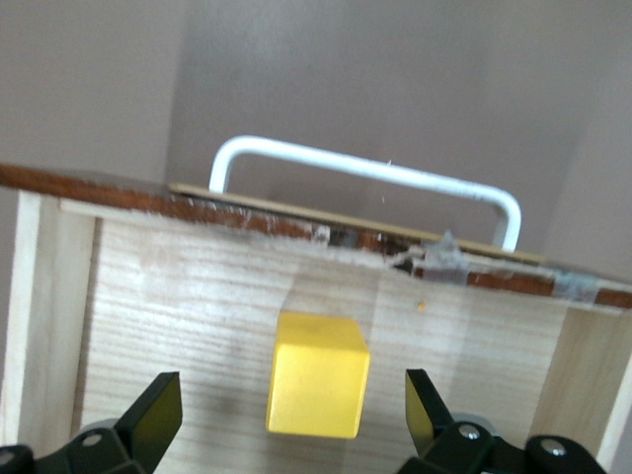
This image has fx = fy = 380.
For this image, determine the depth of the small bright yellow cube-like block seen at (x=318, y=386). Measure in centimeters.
Maybe 18.1 centimeters.
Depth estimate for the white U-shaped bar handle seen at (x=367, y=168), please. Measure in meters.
0.196 meters or so.
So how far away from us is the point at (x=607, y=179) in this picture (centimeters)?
Its depth is about 34.3 centimeters.
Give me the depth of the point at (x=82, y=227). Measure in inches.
The point at (x=82, y=227) sits about 8.2 inches away.
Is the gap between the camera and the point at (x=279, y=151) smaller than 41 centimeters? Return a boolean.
True
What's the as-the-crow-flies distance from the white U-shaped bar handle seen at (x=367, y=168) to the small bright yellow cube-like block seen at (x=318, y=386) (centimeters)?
Roughly 11.0 centimeters.
